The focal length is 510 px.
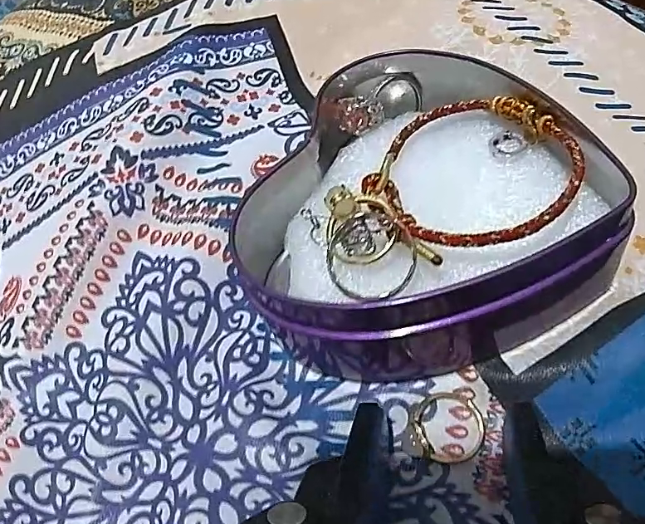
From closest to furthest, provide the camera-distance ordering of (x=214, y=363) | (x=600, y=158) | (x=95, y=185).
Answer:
(x=600, y=158) < (x=214, y=363) < (x=95, y=185)

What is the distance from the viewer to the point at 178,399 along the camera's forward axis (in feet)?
0.427

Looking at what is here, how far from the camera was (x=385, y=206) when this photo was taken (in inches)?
5.26

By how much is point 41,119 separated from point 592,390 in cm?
22.7

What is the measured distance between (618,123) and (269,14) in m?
0.158

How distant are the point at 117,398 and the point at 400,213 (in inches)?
3.66

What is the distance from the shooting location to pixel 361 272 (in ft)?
0.398

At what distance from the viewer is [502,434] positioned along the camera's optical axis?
0.366 feet

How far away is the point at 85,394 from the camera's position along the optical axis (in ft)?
0.437

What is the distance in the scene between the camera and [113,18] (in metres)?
0.215

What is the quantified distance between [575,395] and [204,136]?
0.154 metres

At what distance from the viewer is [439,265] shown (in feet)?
0.380

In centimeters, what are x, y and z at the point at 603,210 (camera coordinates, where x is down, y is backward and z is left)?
(-1.3, -10.6, -6.5)

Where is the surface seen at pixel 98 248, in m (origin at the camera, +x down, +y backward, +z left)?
(-0.005, -0.159, 0.076)

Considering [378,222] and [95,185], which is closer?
[378,222]

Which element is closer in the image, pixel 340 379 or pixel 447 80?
pixel 340 379

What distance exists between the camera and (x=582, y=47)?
7.49 inches

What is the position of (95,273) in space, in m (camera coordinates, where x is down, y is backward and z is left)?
(0.003, -0.155, 0.075)

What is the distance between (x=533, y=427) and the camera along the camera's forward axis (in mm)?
97

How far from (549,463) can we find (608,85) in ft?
0.525

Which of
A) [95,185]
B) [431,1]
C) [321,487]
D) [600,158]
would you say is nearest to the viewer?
[321,487]

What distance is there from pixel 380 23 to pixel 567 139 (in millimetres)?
126

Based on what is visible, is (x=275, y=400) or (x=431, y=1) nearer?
(x=275, y=400)
